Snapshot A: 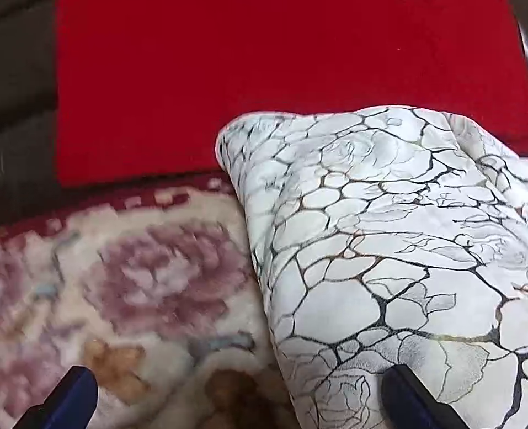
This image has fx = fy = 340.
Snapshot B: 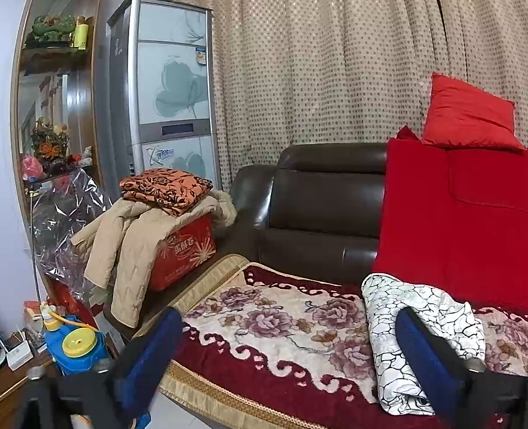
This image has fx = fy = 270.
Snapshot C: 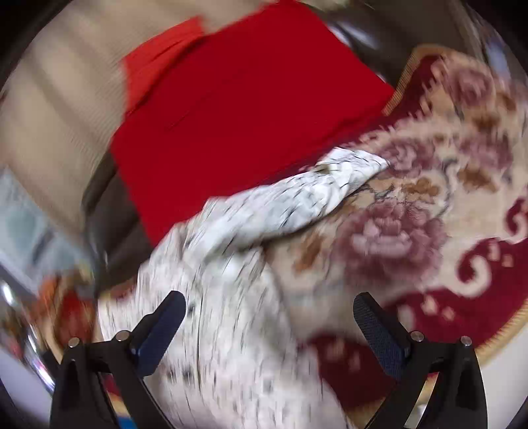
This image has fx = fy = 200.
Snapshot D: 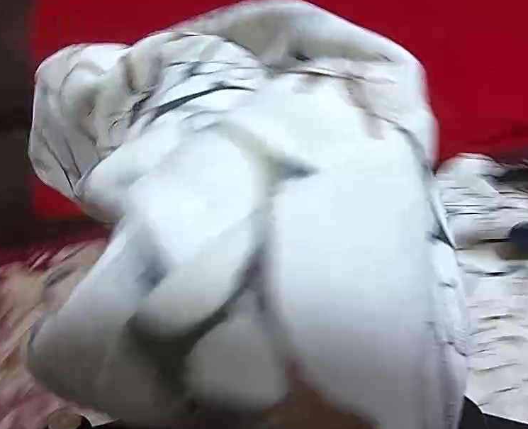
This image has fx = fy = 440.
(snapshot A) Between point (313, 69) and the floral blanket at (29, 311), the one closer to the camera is the floral blanket at (29, 311).
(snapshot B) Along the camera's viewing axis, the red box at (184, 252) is 813 millimeters out.
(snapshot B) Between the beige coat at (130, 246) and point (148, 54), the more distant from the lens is point (148, 54).
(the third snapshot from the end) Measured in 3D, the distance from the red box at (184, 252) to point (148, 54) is 887 millimeters.
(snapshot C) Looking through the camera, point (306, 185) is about 232 millimeters away.
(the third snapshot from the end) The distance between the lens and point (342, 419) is 353 millimeters.
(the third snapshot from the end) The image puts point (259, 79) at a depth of 1187 millimeters.
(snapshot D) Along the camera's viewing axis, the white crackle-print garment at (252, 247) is 65 millimeters out.
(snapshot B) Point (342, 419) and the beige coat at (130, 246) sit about 634 millimeters from each other.
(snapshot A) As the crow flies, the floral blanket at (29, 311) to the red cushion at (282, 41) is 453 millimeters.
